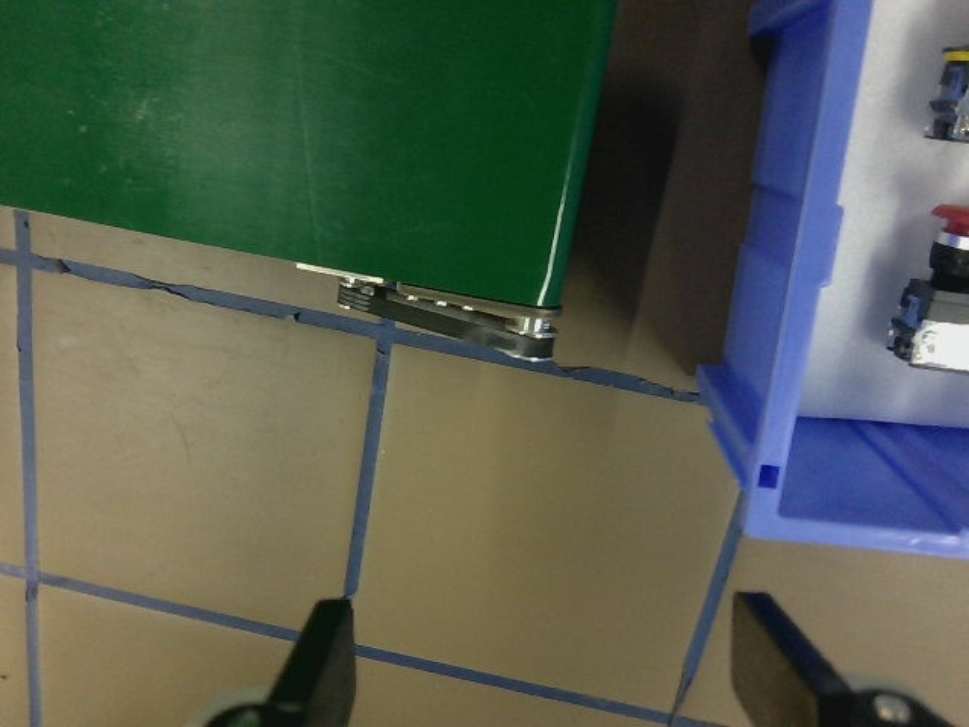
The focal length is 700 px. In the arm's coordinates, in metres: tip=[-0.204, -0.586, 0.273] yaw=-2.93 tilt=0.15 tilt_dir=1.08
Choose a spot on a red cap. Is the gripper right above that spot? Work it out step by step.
Red cap: pixel (947, 212)
Going straight down, the gripper lands at: (551, 356)
Gap right in the picture ≈ 0.189 m
Gap up in the picture ≈ 0.081 m
Picture right, in the arm's axes = (cos(yaw), sin(yaw)) = (cos(-2.93), sin(-2.93)) = (-0.978, -0.210)
Picture up, in the arm's axes = (-sin(yaw), cos(yaw)) = (0.210, -0.978)
Move = gap right · picture right + gap up · picture up = 0.189 · (-0.978, -0.210) + 0.081 · (0.210, -0.978) = (-0.168, -0.119) m
Goal = tip + move = (-0.204, -0.586) + (-0.168, -0.119) = (-0.372, -0.705) m
Distance to move = √((-0.168)² + (-0.119)²) = 0.206 m
Lined up (within 0.02 m)? 0.206 ≥ 0.02, so no
